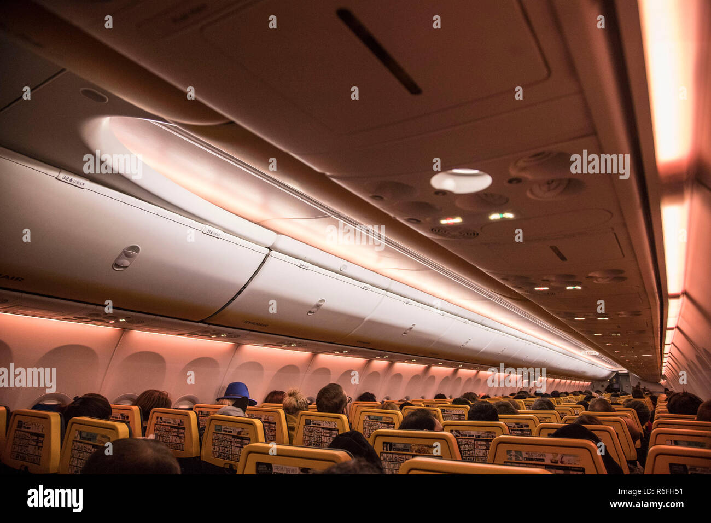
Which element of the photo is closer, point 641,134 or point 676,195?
point 641,134

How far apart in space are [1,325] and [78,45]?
604cm

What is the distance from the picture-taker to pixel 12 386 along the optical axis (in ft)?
22.6

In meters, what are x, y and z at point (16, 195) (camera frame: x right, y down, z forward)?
(-2.74, -0.53, 3.64)

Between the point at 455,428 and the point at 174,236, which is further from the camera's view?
the point at 174,236

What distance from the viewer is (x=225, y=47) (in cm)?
203

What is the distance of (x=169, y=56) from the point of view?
212 cm

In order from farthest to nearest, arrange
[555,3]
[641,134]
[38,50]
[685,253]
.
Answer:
[685,253], [641,134], [38,50], [555,3]

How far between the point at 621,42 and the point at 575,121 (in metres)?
0.51

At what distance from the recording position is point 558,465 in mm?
2600

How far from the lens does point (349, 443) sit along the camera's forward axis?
278 cm

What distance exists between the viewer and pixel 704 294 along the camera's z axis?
26.0ft

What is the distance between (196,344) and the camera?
30.9 feet

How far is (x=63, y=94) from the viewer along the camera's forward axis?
2836mm

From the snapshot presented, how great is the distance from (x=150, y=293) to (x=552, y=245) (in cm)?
488

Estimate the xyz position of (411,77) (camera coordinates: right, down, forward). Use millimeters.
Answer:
(271, -891, 2186)

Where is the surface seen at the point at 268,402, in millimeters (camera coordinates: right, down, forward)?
(-1871, 3051, 9742)

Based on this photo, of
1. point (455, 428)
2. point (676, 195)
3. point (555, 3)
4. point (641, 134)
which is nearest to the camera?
point (555, 3)

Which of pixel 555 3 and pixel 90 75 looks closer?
pixel 555 3

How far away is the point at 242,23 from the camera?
188 cm

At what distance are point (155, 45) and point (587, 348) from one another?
22484 millimetres

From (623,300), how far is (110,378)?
9.31 metres

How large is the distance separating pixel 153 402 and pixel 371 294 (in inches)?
175
